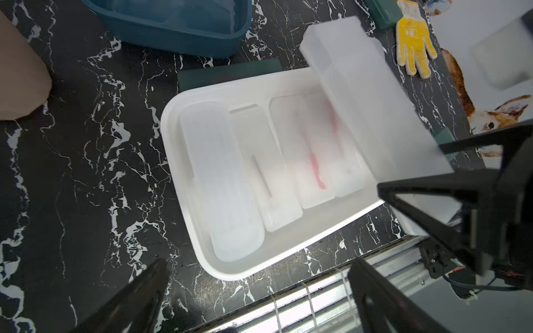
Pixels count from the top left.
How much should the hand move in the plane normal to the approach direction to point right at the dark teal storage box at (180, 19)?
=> 15.2 centimetres to the left; 15.6 centimetres up
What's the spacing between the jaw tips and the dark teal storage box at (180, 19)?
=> approx. 43.0 centimetres
